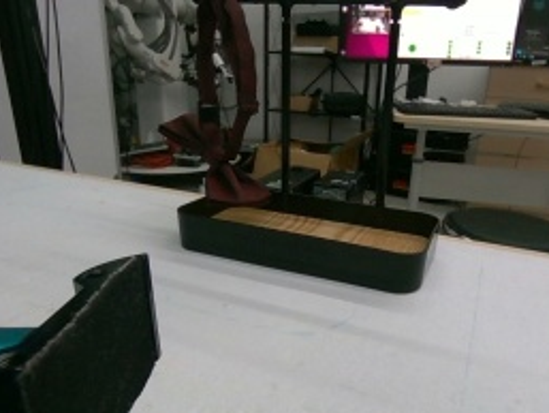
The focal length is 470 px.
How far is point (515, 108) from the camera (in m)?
1.587
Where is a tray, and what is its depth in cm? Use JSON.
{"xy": [351, 247], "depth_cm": 31.4}
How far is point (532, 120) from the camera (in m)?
1.392
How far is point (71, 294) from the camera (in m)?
0.296
